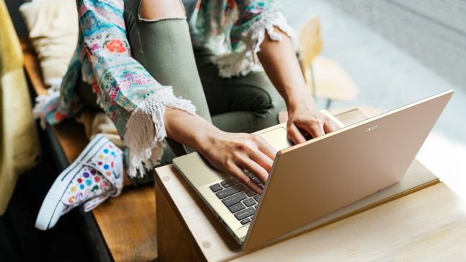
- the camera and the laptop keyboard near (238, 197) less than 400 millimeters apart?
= No.
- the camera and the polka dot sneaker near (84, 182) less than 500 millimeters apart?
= No.
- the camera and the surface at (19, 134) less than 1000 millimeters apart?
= No.
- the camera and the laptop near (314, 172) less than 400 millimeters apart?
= No.
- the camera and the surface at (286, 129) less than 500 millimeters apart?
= No.
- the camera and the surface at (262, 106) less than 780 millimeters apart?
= No.
